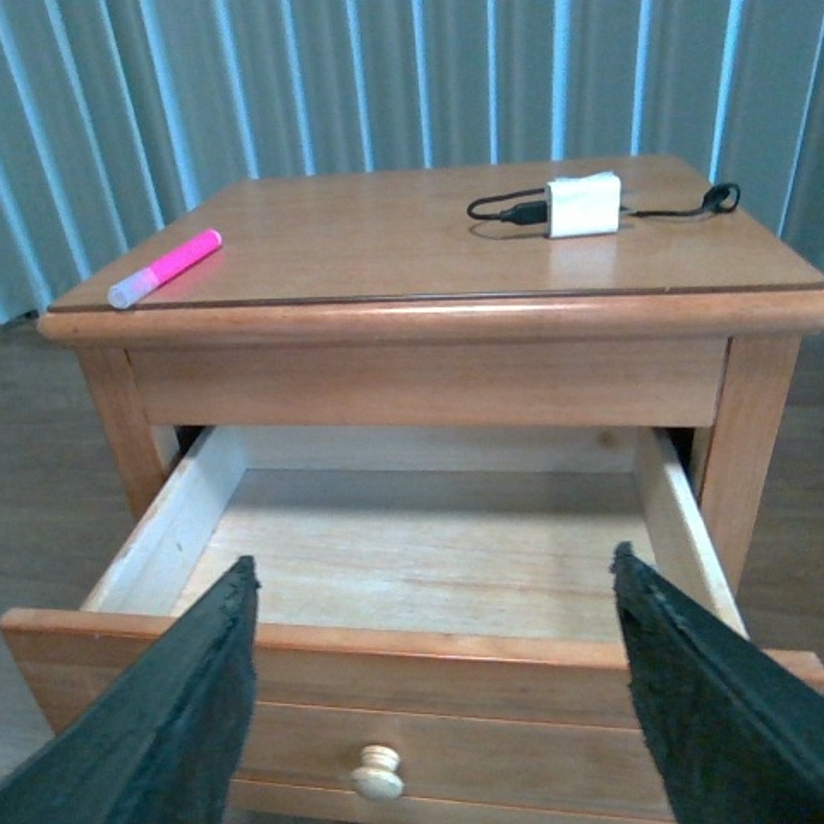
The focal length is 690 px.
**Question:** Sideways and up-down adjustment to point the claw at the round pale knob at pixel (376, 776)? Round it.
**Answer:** 0.00 m to the left, then 0.23 m down

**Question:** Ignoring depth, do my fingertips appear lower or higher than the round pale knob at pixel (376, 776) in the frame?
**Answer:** higher

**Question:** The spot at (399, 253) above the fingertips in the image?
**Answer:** yes

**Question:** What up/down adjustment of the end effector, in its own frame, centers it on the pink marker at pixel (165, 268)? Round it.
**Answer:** 0.08 m down

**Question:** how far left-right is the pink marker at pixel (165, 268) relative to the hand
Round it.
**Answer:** 0.15 m to the left

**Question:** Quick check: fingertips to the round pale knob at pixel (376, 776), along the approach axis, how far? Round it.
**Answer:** approx. 0.11 m

